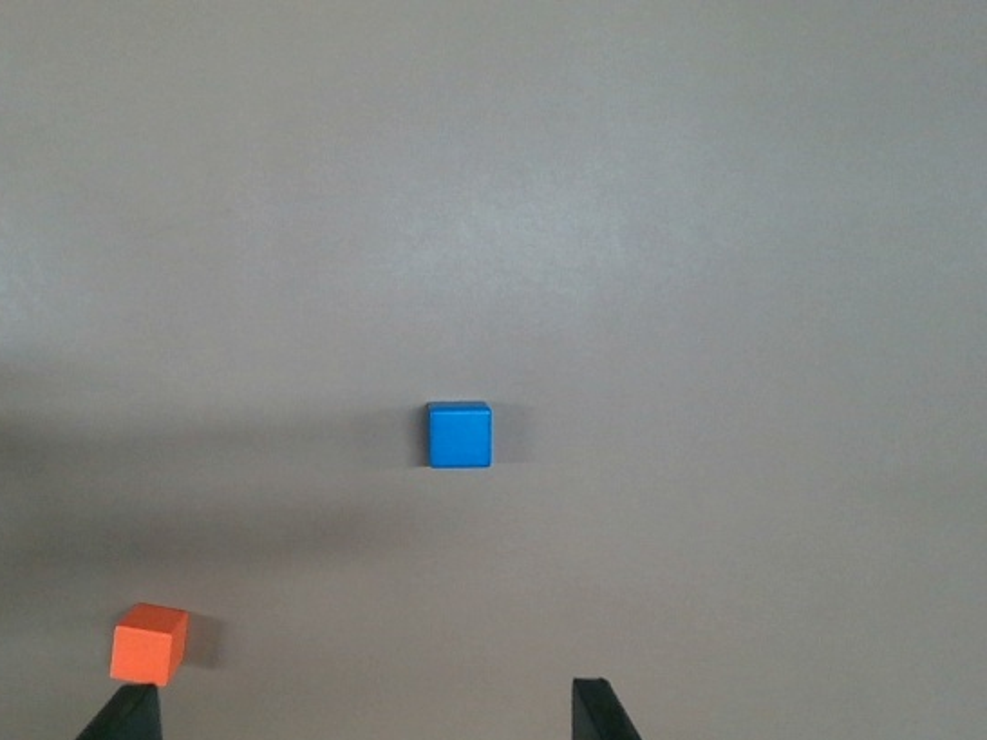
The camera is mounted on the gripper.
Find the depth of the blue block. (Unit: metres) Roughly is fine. 0.57
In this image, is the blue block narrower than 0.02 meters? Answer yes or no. no
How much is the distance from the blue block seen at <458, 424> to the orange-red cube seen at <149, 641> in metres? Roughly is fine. 0.32
